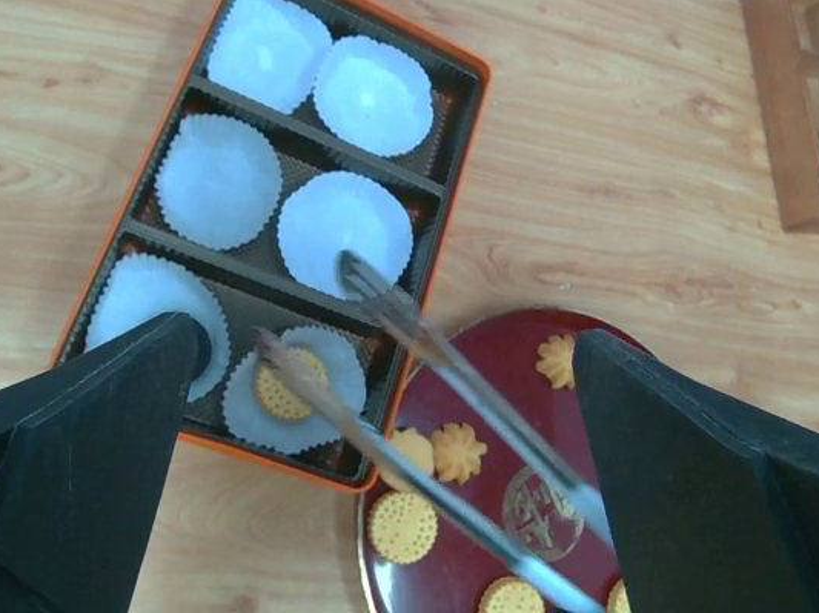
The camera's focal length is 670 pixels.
In this shot, which object is farther from the gripper's fingertips, the orange tray at (265, 301) or the dark red round plate at (437, 586)? the dark red round plate
To reach the golden cookie at (401, 516), which vertical direction in the picture must the orange tray at (265, 301) travel? down
In the camera image, which side of the gripper is the golden cookie at (401, 516) on: left or right? right
